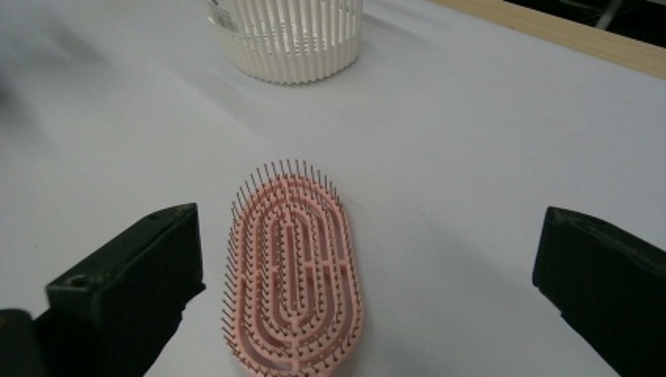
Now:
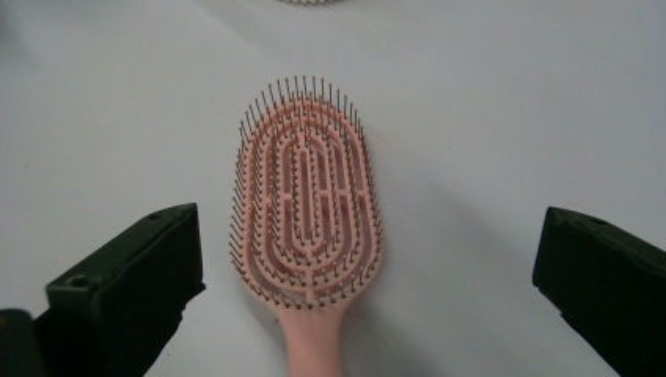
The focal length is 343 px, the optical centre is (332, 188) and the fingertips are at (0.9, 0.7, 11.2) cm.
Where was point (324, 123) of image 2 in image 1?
[307, 198]
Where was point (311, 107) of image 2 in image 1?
[295, 184]
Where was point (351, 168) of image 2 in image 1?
[332, 240]
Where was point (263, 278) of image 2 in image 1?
[253, 350]
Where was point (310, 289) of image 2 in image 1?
[295, 360]
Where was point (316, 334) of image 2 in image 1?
out of view
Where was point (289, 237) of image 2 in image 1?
[277, 309]
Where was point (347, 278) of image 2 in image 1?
[330, 347]
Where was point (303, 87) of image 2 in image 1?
[288, 169]
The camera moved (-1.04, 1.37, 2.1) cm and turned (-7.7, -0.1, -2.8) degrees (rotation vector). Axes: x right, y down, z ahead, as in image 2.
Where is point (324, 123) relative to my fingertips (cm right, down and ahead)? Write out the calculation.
Same point in image 1: (307, 198)
Lens distortion: small
With the camera's turn undone = (307, 198) rotated by (7.7, 0.1, 2.8) degrees = (308, 151)
Disparity in y = 151 - 123 = 28 px
Pixels from centre = 151 - 188 = -37 px
Depth = (focal length · move down - pixels from centre · move ahead) / disparity = (343 · 1.37 - (-37) · 2.1) / 28 = (469.91 - (-77.7)) / 28 = 547.61 / 28 = 19.6 cm
Right of the camera = (x - centre x) · depth / focal length = (324 - 332) · 19.6 / 343 = -0.5 cm
Down from the camera = (y - centre y) · depth / focal length = (123 - 188) · 19.6 / 343 = -3.7 cm
Offset = (right, down, depth) - fingertips = (-0.5, -3.7, 19.6) - (0.9, 0.7, 11.2) = (-1.4, -4.4, 8.4) cm
Between the fingers? no
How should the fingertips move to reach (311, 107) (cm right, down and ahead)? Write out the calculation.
Same point in image 1: (295, 184)
Lens distortion: small
With the camera's turn undone = (295, 184) rotated by (7.7, 0.1, 2.8) degrees = (297, 136)
Disparity in y = 136 - 107 = 29 px
Pixels from centre = 136 - 188 = -52 px
Depth = (focal length · move down - pixels from centre · move ahead) / disparity = (343 · 1.37 - (-52) · 2.1) / 29 = (469.91 - (-109.2)) / 29 = 579.11 / 29 = 20.0 cm
Right of the camera = (x - centre x) · depth / focal length = (311 - 332) · 20.0 / 343 = -1.2 cm
Down from the camera = (y - centre y) · depth / focal length = (107 - 188) · 20.0 / 343 = -4.7 cm
Offset = (right, down, depth) - fingertips = (-1.2, -4.7, 20.0) - (0.9, 0.7, 11.2) = (-2.1, -5.4, 8.8) cm
Between the fingers? no
